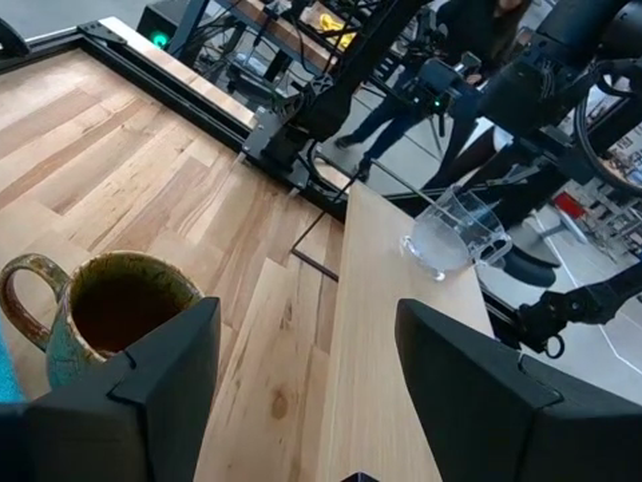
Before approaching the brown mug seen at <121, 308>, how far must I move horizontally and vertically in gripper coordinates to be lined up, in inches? The sideways and vertical offset from the gripper's axis to the brown mug seen at <121, 308> is 5.3 in left and 4.3 in down.
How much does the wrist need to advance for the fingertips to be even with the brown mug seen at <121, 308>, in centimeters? Only counting the approach direction, the brown mug seen at <121, 308> is forward of the fingertip plane by 20.7 cm.
